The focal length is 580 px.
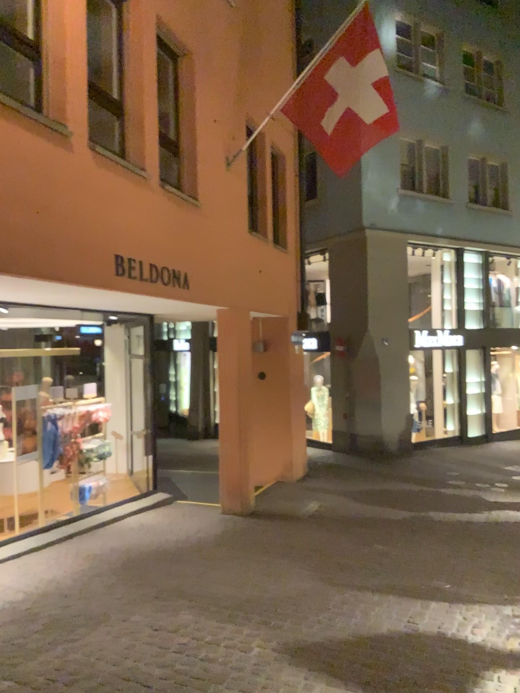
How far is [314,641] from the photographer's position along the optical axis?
3.64 m

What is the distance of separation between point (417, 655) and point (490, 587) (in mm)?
1350

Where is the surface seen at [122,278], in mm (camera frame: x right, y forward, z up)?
(-1099, 4664, 482)

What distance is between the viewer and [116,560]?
16.3 feet

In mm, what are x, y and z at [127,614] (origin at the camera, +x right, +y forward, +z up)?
(-886, 3912, -1856)

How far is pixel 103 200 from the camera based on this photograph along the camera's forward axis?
455 centimetres

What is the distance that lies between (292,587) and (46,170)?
3.53 m

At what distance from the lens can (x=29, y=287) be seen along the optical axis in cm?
403

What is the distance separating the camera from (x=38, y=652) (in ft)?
11.0

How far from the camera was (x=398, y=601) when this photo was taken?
428 cm

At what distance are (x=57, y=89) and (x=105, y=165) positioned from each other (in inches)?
26.0

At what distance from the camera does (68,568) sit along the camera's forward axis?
4777mm

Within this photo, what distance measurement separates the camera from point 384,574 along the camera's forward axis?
188 inches

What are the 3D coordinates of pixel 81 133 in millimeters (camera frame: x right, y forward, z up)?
(-1320, 4320, 1534)

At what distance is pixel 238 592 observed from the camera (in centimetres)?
434
